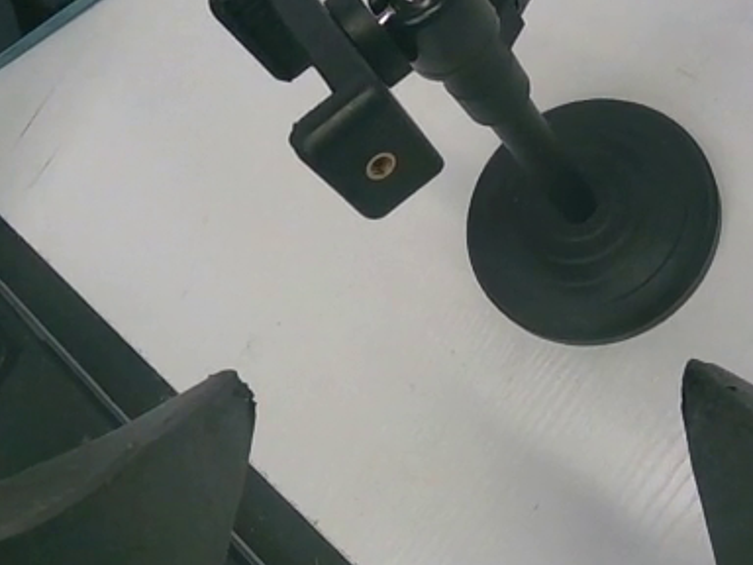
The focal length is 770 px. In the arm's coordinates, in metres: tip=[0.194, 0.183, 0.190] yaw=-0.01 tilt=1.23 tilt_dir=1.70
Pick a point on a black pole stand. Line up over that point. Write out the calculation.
Black pole stand: at (595, 205)
Where the gripper would land: (635, 466)
Error right in the image ≈ -0.005 m
Error up in the image ≈ 0.105 m
Image right, in the arm's axes = (cos(yaw), sin(yaw)) = (cos(-0.01), sin(-0.01)) = (1.000, -0.010)
Image up, in the arm's axes = (-sin(yaw), cos(yaw)) = (0.010, 1.000)
Move = error right × image right + error up × image up = -0.005 × (1.000, -0.010) + 0.105 × (0.010, 1.000) = (-0.004, 0.105) m
New position = tip + move = (0.194, 0.183) + (-0.004, 0.105) = (0.190, 0.288) m
Distance to move = √((-0.004)² + 0.105²) = 0.105 m
Lined up before moving (within 0.02 m)? 0.105 ≥ 0.02, so no
